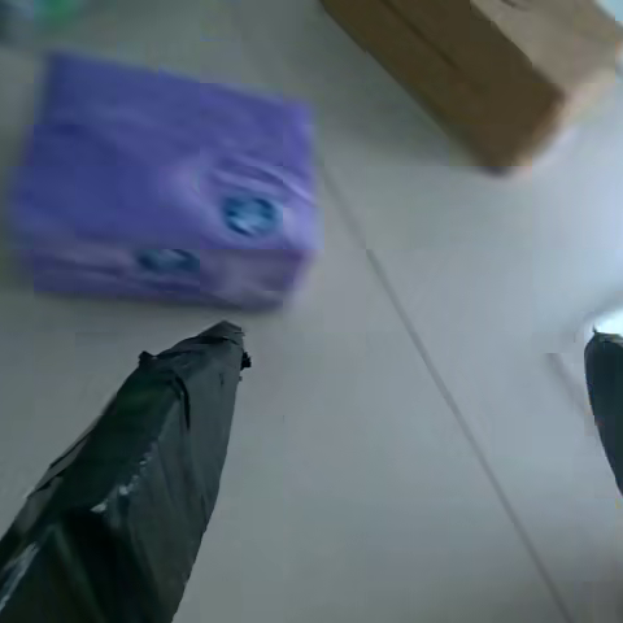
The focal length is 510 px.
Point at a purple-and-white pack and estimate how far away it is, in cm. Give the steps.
Position in the image: (165, 187)
Endpoints: (21, 165), (318, 222)
Span in the image = √((318 - 21)² + (222 - 165)²) = 302 px
Physical span ≈ 12.4 cm
Distance = focal length × physical span / span in the image = 510 × 12.4 / 302 = 20.9 cm
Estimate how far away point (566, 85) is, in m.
0.35
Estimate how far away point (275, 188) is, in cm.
24.1
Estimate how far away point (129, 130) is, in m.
0.22
